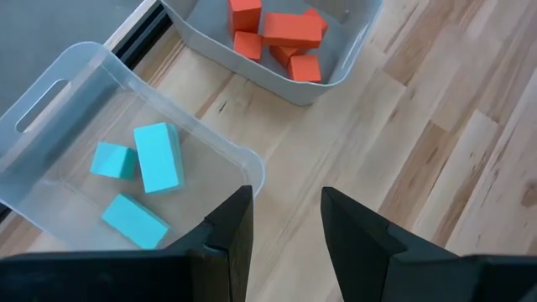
Seen from the camera, does reaching the orange cube at (247,41) from its left put the hand between the light blue block at (127,215) and the orange cube at (247,41)? Yes
Does the light blue block at (127,215) sit sideways between the orange bar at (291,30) and the image's right edge? No
Using the usual image convention with the origin at the top-left corner, which has a greater row index: the light blue block at (127,215) or the orange bar? The light blue block
